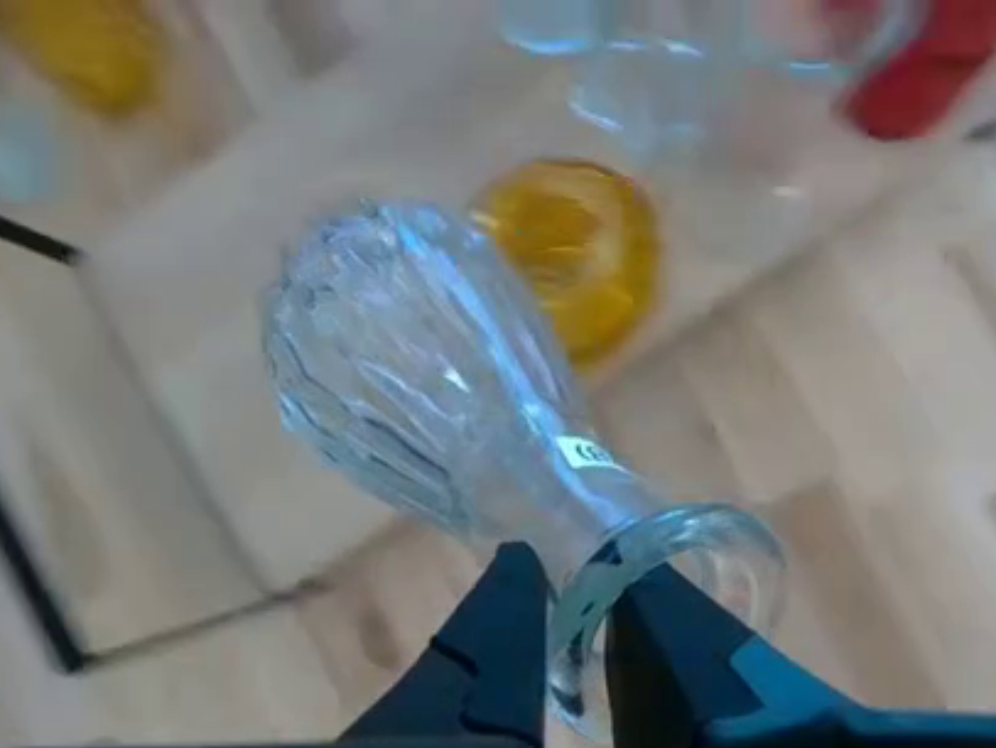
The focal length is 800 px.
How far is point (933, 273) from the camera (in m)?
0.376
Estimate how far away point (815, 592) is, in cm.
37.4
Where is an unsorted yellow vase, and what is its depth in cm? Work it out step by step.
Location: (565, 212)
Edges: (529, 163), (636, 319)
Size in pixels = √((636 - 529)² + (319 - 163)²) = 189 px
Real size ≈ 6.2 cm
Depth = focal length · real size / size in pixels = 800 · 6.2 / 189 = 26.2 cm
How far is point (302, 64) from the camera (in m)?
0.430
